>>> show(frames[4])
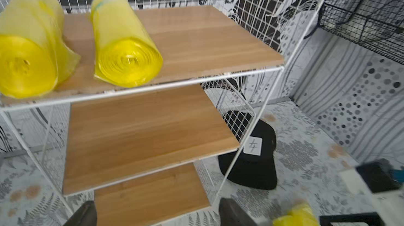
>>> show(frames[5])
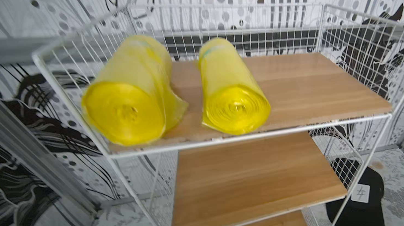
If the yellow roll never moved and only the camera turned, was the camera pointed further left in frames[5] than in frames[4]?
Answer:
yes
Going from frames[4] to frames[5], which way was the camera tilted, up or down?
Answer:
up
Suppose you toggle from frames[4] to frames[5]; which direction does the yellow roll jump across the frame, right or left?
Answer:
right
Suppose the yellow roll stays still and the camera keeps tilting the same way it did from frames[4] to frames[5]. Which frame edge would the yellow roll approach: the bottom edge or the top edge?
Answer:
the bottom edge
